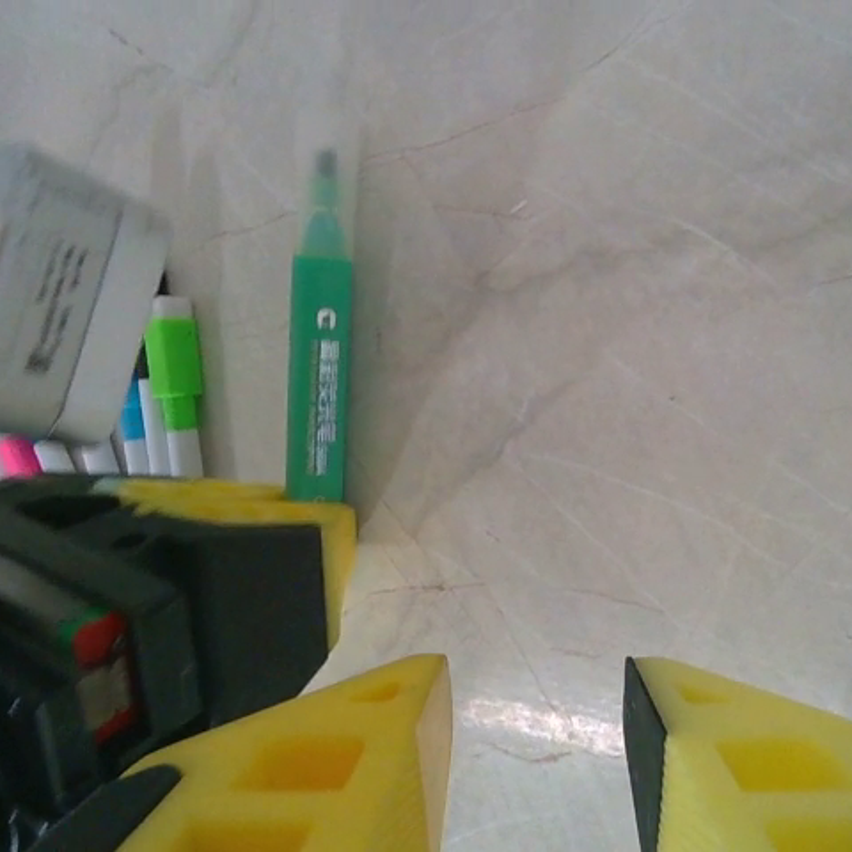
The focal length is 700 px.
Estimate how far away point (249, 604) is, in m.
0.141
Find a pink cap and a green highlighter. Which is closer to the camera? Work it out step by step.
Pink cap: pixel (16, 460), depth ≈ 25.0 cm
Green highlighter: pixel (320, 267), depth ≈ 18.3 cm
Depths: 18.3 < 25.0
Closer: green highlighter
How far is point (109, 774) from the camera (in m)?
0.104
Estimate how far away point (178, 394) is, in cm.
21.3
